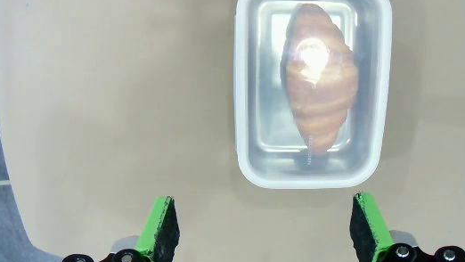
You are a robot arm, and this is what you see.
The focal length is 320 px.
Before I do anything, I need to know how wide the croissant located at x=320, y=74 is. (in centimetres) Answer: 6.8 cm
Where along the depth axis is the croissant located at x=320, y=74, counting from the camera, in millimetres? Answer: 281 mm
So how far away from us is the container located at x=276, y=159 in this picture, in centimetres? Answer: 35.1 cm
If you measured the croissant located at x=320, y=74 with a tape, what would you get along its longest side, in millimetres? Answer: 130 mm
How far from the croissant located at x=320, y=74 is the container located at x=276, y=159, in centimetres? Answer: 11.5 cm
